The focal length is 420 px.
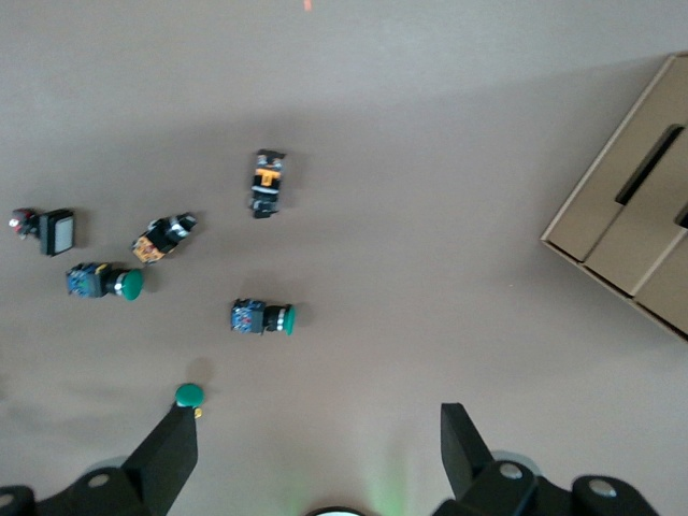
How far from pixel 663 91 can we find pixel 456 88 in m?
0.217

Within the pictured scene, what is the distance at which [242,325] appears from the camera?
527 millimetres

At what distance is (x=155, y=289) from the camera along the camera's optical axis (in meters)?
0.536

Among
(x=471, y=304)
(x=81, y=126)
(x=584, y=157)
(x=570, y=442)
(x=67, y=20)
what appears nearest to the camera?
(x=67, y=20)

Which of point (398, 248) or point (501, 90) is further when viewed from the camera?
point (398, 248)

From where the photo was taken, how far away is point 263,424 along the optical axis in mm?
625

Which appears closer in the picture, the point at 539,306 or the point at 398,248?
the point at 398,248

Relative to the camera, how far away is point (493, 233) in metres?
0.523

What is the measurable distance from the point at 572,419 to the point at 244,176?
60.4 centimetres

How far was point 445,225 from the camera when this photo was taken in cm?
51.7

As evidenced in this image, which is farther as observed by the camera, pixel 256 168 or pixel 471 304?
pixel 471 304

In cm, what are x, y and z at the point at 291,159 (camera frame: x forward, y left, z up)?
(48.0, 6.3, 11.6)

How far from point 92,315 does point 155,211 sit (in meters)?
0.177

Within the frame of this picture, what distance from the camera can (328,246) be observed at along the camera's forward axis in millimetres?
522

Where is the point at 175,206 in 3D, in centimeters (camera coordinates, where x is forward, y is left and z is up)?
(49.6, 20.4, 6.3)

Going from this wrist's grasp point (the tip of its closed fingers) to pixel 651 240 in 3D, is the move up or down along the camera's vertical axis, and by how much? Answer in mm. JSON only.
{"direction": "up", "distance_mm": 77}

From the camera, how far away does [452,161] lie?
19.19 inches

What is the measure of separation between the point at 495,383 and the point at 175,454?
0.564 meters

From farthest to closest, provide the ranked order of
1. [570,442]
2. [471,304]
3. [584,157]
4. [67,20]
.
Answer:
[570,442], [471,304], [584,157], [67,20]

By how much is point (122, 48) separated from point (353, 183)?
0.283 metres

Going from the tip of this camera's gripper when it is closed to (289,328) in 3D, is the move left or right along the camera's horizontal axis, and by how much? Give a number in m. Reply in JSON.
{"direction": "left", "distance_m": 0.062}

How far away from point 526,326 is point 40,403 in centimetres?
70.4

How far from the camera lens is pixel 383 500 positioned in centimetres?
69.4

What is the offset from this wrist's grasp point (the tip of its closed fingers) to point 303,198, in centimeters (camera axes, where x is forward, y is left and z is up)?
(33.4, 4.0, 13.3)

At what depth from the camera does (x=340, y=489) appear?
68.1 cm

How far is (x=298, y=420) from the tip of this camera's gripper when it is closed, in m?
0.500

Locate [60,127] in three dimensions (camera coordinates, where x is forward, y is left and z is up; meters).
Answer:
(0.458, 0.318, 0.147)
